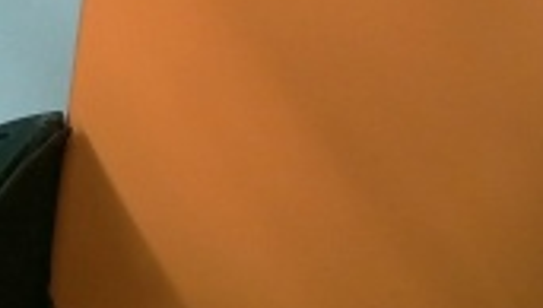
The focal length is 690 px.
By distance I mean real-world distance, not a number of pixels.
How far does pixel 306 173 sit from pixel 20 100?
90 millimetres

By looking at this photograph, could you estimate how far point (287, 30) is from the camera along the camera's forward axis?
0.287 feet

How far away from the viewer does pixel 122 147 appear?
8.5 centimetres

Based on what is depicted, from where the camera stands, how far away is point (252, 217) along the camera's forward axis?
3.26 inches

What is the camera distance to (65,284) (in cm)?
8.2

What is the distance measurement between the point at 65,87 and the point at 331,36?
8.3cm

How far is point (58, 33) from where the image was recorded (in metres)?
0.15

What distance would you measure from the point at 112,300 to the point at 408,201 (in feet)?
0.12

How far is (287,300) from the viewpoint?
0.08 metres

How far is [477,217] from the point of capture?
0.08 meters

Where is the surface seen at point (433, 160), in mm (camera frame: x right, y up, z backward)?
(19, -1, -84)

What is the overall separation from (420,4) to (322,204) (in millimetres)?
29

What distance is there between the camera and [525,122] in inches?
3.36

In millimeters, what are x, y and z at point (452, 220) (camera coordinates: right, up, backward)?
(21, -8, -82)

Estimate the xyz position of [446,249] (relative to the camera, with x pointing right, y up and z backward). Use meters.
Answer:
(0.020, -0.011, -0.081)

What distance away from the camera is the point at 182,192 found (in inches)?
3.29
